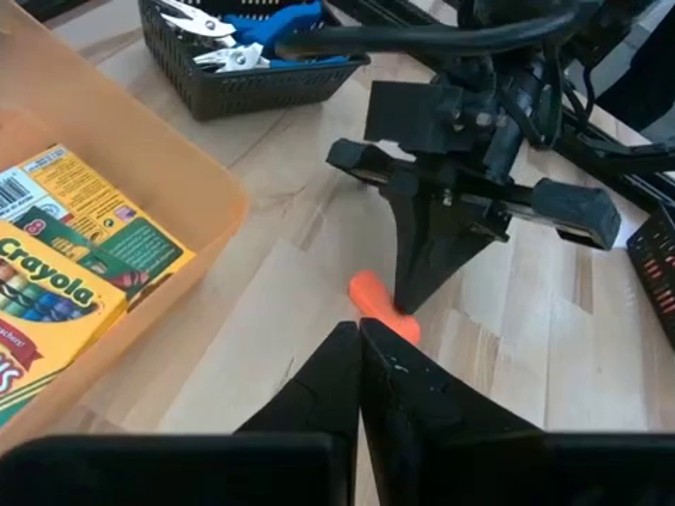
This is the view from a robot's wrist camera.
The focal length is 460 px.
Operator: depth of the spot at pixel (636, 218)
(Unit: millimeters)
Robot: The spot at pixel (636, 218) sits about 536 millimeters away.
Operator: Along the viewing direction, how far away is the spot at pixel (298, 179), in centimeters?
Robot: Roughly 34.8 centimeters.
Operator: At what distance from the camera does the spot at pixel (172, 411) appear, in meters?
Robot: I'd say 0.223 meters.
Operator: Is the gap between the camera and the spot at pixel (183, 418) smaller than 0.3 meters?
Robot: yes
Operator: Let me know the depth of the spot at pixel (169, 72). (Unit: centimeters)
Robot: 33.3 centimeters from the camera.
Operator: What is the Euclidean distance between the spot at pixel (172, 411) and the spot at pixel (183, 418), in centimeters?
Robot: 0.7 centimeters or so.
